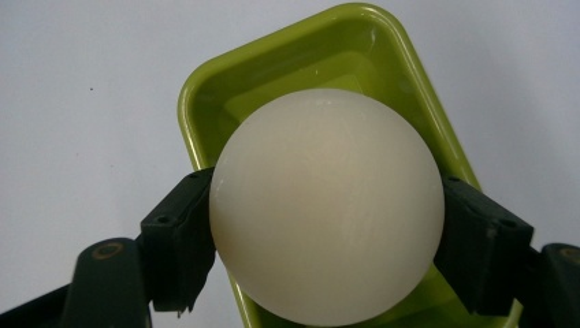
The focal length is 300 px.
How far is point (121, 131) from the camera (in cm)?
16.0
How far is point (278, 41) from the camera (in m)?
0.113
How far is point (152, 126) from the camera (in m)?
0.157
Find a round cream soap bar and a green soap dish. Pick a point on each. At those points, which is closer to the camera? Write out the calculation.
Round cream soap bar: pixel (327, 193), depth ≈ 6.6 cm
Green soap dish: pixel (345, 51), depth ≈ 12.5 cm
Comparison: 6.6 < 12.5
Closer to the camera: round cream soap bar
